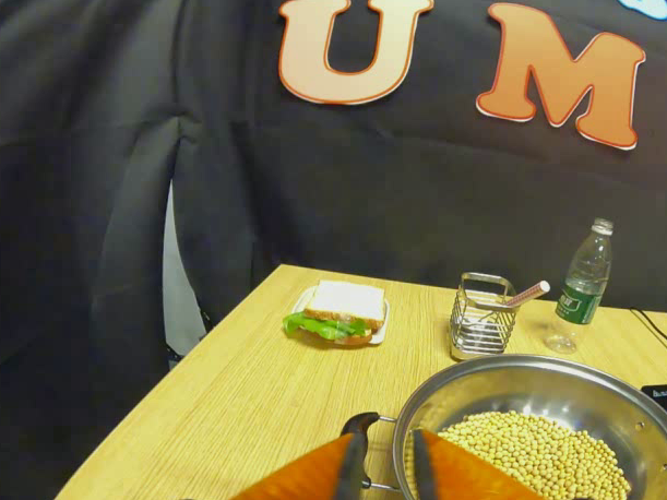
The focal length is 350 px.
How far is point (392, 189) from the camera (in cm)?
69.3
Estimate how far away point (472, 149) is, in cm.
63.3
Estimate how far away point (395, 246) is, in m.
0.747
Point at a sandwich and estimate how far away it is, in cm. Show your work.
Position in the image: (344, 310)
Opposite edges: (303, 307), (384, 319)
Size in pixels = sqrt((384 - 303)^2 + (319 - 307)^2) = 82 px
Physical size: about 10.5 cm
Depth = focal length * physical size / size in pixels = 350 * 10.5 / 82 = 44.8 cm
